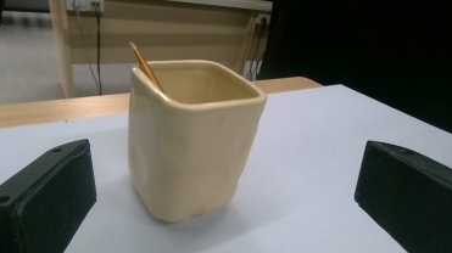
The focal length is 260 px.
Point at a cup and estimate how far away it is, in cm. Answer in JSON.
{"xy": [191, 136], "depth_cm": 16.6}
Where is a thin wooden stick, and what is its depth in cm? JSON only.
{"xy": [146, 67], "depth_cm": 19.1}
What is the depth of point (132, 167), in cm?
22.7
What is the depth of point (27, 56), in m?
2.31
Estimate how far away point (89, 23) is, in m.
1.31
